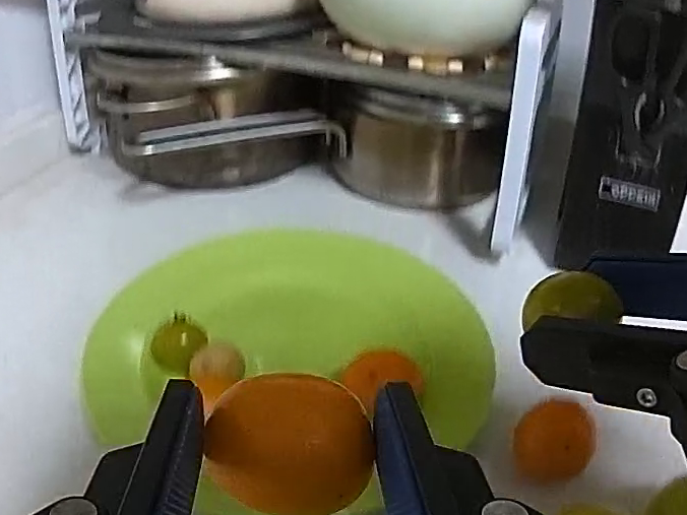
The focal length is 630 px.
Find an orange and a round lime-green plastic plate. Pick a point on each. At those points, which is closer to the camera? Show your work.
Orange: pixel (551, 441), depth ≈ 25.5 cm
Round lime-green plastic plate: pixel (303, 300), depth ≈ 38.6 cm
Compare the depths: 25.5 < 38.6
Answer: orange
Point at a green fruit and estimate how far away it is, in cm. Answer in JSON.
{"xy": [579, 295], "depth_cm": 15.1}
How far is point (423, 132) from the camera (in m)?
0.437
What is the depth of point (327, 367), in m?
0.338
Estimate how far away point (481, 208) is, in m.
0.482
